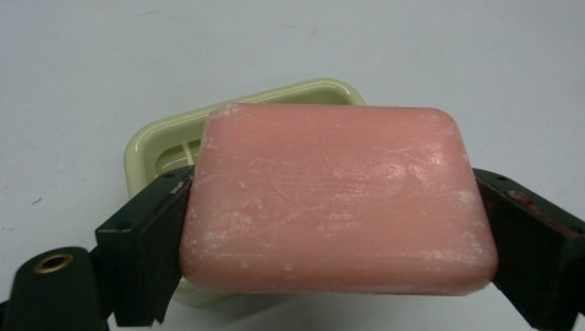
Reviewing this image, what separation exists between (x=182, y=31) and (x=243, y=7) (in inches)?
2.06

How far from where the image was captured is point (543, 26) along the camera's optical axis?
0.839ft

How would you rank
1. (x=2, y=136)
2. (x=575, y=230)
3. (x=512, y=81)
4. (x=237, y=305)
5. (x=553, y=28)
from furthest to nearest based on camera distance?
(x=553, y=28)
(x=512, y=81)
(x=2, y=136)
(x=237, y=305)
(x=575, y=230)

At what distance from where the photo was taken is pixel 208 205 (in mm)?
75

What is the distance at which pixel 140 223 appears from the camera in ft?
0.21

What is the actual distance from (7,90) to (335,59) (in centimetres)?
21.6

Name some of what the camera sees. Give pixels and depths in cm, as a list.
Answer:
- white counter [78, 62]: 21.5 cm
- pale yellow soap dish [165, 146]: 15.8 cm
- pink soap bar [338, 198]: 7.5 cm

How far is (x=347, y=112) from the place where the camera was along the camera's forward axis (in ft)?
0.29

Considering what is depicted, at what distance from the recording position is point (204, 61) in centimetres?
22.0

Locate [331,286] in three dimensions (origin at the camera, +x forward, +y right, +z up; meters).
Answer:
(0.070, 0.009, -0.027)

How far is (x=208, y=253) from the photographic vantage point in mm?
70

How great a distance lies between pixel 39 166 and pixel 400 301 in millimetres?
205

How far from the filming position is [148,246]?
6.5 centimetres

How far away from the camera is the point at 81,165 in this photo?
17.7cm

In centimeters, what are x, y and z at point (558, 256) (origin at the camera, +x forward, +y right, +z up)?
(6.1, 5.3, -1.8)

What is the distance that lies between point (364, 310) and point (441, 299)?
38mm

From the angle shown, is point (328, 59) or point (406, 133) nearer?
point (406, 133)

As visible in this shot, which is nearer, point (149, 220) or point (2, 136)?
point (149, 220)
